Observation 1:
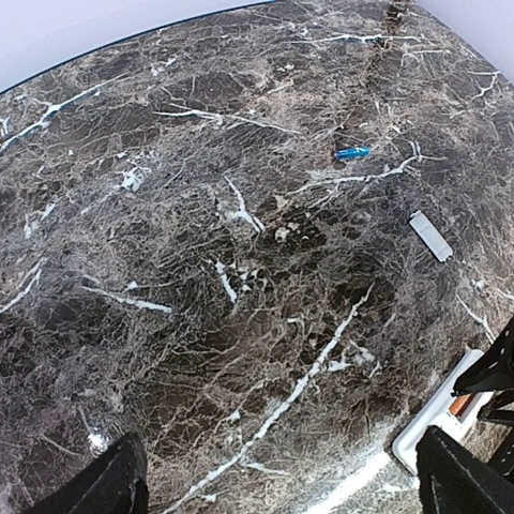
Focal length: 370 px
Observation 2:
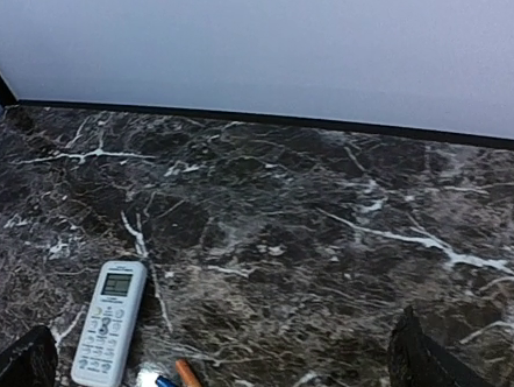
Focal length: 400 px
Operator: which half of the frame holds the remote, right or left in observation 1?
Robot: Right.
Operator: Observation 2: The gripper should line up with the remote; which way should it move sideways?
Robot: Left.
